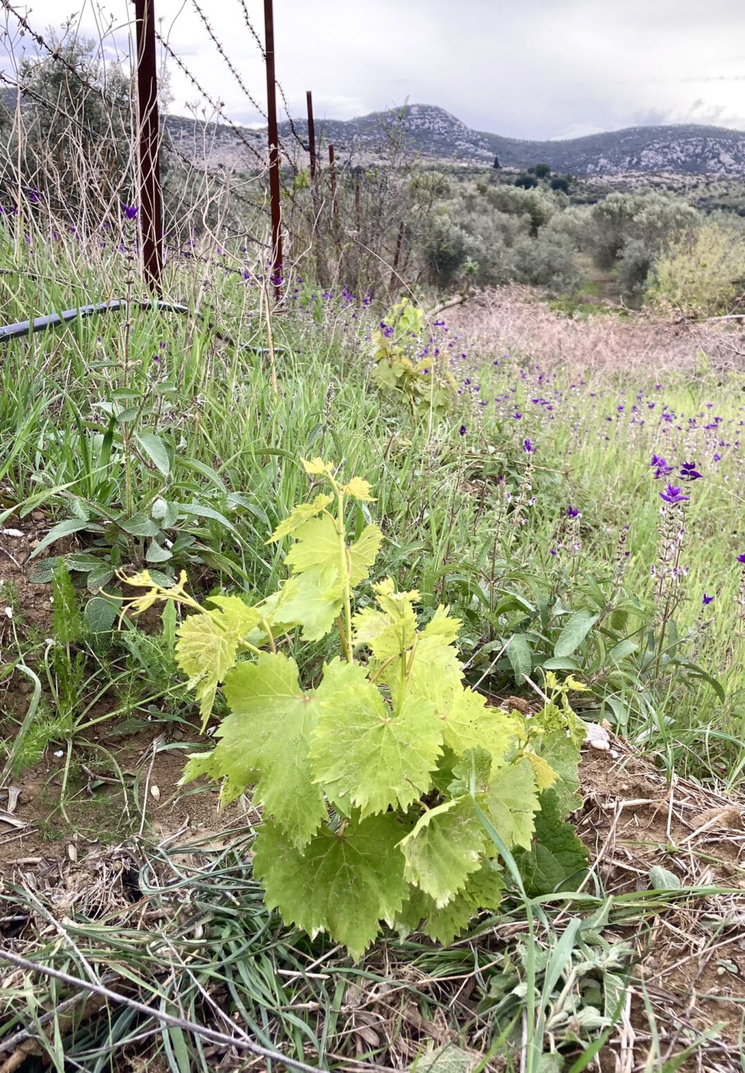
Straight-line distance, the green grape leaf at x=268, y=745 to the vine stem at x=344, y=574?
6.6 inches
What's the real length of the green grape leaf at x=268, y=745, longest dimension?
6.7 inches
